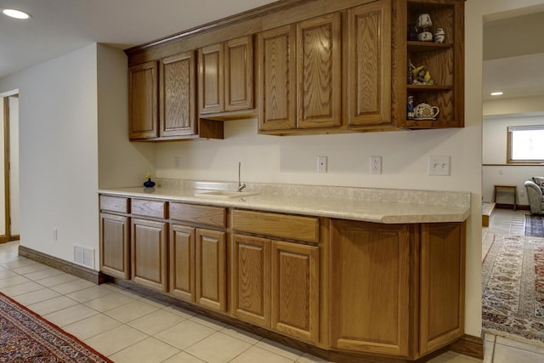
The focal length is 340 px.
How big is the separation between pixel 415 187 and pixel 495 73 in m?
3.65

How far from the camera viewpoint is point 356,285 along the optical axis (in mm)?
1854

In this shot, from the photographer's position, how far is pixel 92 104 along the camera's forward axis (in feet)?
10.7

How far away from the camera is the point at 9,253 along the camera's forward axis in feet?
14.2

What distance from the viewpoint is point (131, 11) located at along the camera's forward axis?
8.27ft

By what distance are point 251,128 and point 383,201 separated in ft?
4.32

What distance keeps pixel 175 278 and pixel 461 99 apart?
2351 millimetres

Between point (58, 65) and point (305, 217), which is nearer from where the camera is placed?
point (305, 217)

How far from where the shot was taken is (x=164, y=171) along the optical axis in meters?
3.71

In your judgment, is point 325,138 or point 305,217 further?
point 325,138

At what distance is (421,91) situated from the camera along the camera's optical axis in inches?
84.4

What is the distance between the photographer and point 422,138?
2193 millimetres

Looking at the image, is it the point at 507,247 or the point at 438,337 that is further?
the point at 507,247

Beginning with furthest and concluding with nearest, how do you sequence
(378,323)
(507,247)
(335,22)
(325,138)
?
(507,247) > (325,138) > (335,22) > (378,323)

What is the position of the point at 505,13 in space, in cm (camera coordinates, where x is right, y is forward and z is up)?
(136, 196, 98)

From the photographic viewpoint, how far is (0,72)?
4.25m

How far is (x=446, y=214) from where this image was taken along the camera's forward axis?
179cm

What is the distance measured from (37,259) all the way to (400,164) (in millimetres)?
4126

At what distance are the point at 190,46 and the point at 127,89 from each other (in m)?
0.98

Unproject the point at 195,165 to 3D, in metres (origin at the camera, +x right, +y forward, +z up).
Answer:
(-0.77, 3.43, 0.16)

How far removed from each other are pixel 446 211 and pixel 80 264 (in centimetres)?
339

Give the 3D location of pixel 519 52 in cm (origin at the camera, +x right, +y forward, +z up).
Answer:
(219, 297, 114)

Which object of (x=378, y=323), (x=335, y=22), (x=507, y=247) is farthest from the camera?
(x=507, y=247)
